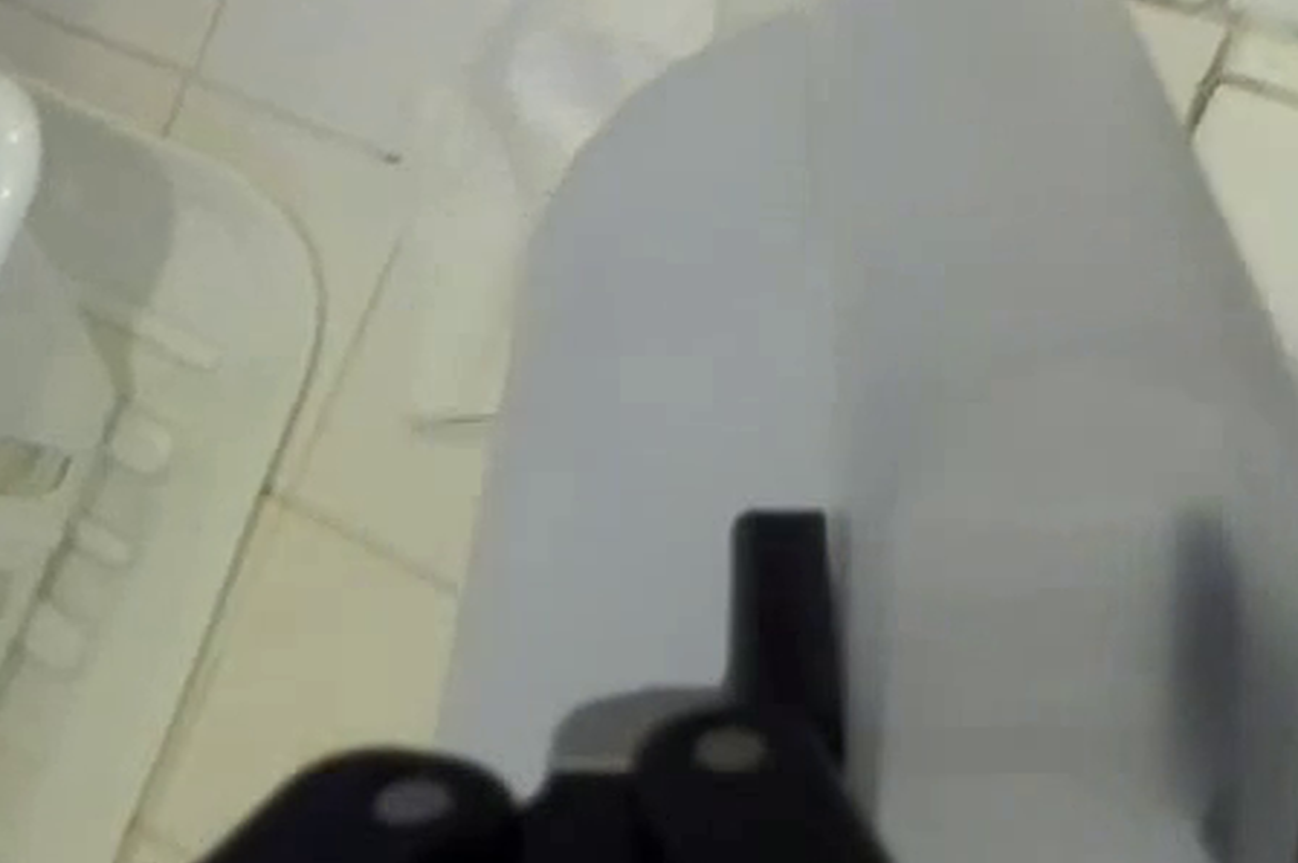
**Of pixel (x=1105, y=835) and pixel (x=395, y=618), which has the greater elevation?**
pixel (x=1105, y=835)

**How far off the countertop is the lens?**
0.518 m

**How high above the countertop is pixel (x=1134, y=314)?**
0.359 m

